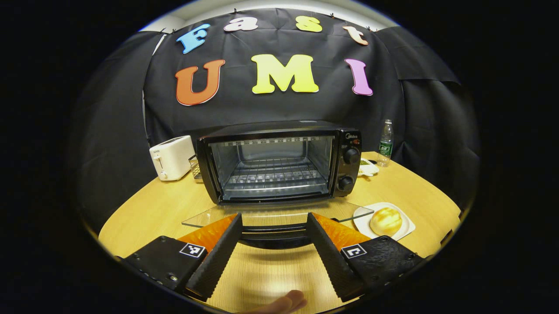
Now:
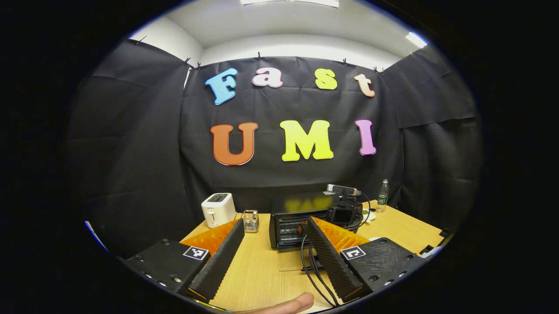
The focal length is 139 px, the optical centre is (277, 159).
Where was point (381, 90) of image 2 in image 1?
[375, 44]
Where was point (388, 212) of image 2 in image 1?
[393, 167]
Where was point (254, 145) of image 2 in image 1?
[220, 80]
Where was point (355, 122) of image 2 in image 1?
[345, 60]
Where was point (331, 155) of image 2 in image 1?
[315, 89]
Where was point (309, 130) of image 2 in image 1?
[287, 63]
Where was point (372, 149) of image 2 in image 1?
[368, 90]
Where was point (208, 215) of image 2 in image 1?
[156, 161]
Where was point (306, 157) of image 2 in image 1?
[283, 89]
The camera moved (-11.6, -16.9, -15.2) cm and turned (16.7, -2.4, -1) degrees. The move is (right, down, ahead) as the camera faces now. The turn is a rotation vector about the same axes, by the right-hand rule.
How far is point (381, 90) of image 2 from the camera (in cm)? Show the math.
In image 1: (375, 44)
Lens distortion: too large to triangulate
Estimated depth: about 82.0 cm
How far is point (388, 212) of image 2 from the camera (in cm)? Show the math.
In image 1: (393, 167)
Lens distortion: too large to triangulate
Estimated depth: about 53.4 cm
